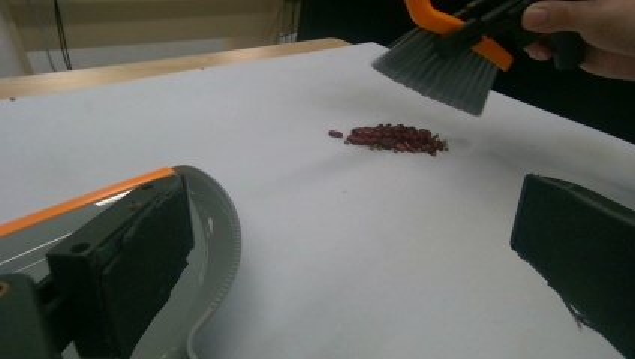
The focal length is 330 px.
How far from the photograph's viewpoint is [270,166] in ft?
0.950

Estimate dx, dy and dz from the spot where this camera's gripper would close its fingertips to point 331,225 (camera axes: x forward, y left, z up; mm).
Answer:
(131, -1, -27)

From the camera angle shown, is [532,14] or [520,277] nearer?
[520,277]

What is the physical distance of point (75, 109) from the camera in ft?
1.029

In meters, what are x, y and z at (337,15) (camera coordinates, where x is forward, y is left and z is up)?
(1.306, -0.081, 0.662)

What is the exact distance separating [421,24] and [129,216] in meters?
0.322

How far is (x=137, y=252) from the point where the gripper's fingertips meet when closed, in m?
0.067

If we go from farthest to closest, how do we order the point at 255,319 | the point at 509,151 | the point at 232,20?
the point at 232,20, the point at 509,151, the point at 255,319

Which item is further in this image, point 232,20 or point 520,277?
point 232,20

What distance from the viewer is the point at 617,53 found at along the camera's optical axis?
0.954ft

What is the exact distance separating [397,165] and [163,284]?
276 millimetres

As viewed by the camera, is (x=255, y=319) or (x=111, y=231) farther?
(x=255, y=319)

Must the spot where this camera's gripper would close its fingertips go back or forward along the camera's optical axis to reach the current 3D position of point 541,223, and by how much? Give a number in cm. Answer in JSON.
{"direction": "back", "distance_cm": 3.3}

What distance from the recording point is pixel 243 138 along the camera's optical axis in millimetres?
319

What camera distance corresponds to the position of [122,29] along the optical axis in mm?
1330

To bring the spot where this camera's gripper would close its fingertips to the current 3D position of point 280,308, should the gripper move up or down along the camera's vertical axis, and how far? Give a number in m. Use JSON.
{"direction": "down", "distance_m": 0.066}

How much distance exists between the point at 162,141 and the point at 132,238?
0.845ft

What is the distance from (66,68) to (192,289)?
5.039 ft

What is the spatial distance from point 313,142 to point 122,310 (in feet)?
0.922

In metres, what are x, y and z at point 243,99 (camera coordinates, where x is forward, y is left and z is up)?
(0.386, 0.088, 0.095)

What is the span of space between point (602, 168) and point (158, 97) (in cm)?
53.0

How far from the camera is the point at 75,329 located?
0.057 m

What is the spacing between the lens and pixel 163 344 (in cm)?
15.5

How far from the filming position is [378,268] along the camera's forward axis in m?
0.218

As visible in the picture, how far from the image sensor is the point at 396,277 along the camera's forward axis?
0.703ft

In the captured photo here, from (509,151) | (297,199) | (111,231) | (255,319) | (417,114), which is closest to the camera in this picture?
(111,231)

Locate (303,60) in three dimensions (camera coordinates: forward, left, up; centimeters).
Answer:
(53.4, 2.4, 19.6)
